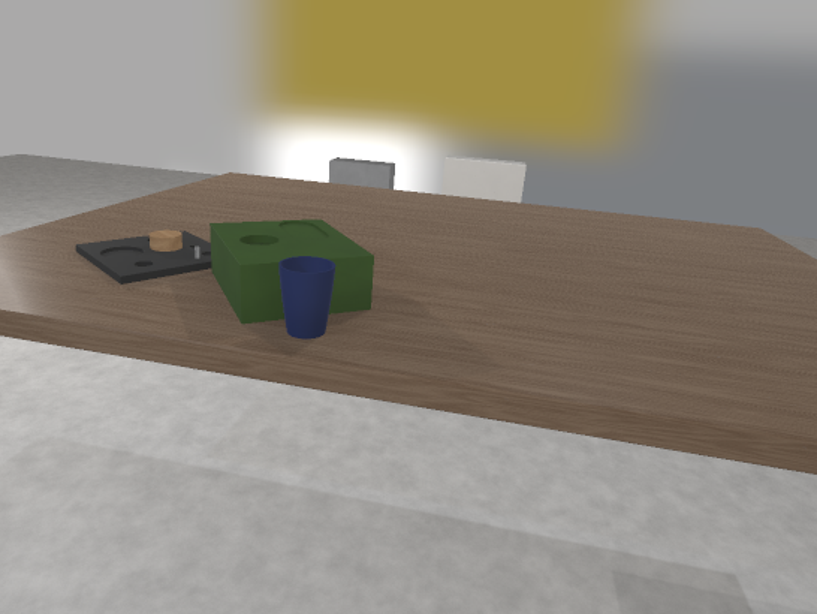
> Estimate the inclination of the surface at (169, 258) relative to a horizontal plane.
1°
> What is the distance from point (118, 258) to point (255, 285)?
25.4 centimeters
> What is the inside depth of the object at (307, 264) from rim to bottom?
6.7 centimeters
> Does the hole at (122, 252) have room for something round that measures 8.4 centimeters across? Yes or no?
no
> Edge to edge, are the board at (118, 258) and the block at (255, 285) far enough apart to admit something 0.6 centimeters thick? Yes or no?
yes
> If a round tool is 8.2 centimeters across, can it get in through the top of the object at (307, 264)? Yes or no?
no
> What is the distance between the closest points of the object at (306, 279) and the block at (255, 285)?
0.8 centimeters
